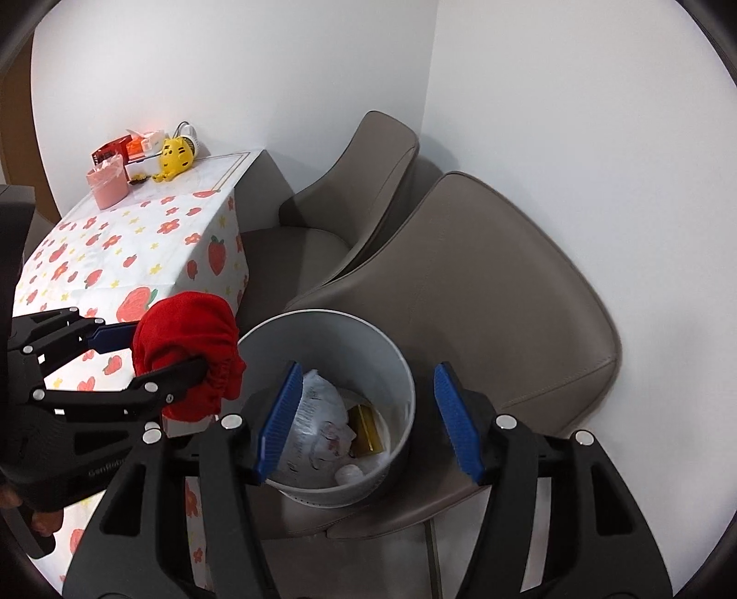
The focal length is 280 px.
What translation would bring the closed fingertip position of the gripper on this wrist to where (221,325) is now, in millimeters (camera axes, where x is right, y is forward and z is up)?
(-91, 28, 18)

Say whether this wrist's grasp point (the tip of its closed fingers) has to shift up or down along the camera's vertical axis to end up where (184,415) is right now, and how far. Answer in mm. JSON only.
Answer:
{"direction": "down", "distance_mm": 36}

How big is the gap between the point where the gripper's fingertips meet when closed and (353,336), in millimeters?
251

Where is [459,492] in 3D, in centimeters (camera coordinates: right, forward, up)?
(11.8, 28.5, -25.3)

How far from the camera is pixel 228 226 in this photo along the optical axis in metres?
0.57

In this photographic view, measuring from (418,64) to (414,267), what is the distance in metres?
0.69

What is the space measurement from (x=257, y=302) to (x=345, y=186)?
1.378 feet

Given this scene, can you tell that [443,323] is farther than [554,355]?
Yes

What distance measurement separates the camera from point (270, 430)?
75mm

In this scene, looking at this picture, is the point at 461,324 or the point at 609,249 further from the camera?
the point at 461,324

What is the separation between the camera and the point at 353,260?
59.7 cm

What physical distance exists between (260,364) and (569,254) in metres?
0.42

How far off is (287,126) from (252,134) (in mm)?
123

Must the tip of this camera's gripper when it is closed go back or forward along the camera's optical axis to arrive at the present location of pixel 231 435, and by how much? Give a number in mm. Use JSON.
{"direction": "back", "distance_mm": 61}

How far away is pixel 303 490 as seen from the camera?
0.21 m

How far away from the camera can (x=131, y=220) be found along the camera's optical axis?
19.30 inches

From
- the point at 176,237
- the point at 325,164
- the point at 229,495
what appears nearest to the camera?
the point at 229,495

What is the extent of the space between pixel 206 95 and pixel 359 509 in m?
1.16

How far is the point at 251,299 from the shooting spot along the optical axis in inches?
28.21

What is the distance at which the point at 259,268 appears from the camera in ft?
2.65

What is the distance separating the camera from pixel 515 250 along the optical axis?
306 millimetres

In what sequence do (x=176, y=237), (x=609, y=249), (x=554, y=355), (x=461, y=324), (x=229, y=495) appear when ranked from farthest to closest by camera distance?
(x=176, y=237) → (x=461, y=324) → (x=554, y=355) → (x=609, y=249) → (x=229, y=495)

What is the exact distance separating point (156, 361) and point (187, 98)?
3.163 feet

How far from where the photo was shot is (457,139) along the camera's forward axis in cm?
55.0

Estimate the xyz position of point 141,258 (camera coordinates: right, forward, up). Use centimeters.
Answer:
(-41.9, 39.5, 6.9)

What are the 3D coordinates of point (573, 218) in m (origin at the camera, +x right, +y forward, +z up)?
(0.232, 0.249, 0.088)

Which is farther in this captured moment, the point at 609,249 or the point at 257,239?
the point at 257,239
